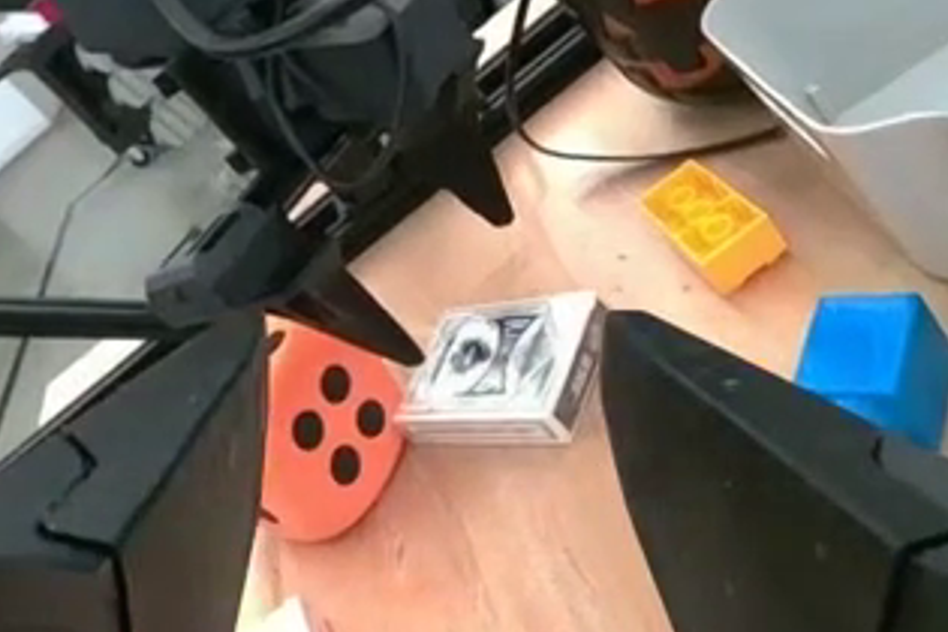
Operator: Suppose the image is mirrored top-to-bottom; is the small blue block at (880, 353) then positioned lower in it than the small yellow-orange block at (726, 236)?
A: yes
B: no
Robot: B
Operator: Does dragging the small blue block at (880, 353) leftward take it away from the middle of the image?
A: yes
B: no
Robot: B
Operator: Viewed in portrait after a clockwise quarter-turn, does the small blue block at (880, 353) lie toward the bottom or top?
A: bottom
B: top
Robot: A
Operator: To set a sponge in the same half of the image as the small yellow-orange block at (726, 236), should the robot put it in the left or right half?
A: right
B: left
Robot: A
